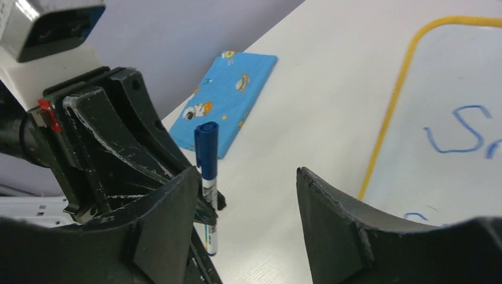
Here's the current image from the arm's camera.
The axial distance from the jaws to the blue cap is 0.02 meters.
The Euclidean distance from the gripper fingertips to the whiteboard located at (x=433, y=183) is 0.21 meters.
